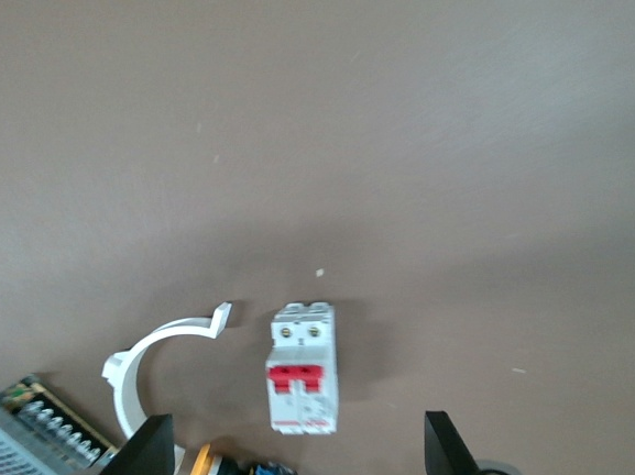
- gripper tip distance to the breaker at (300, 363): 85 millimeters.
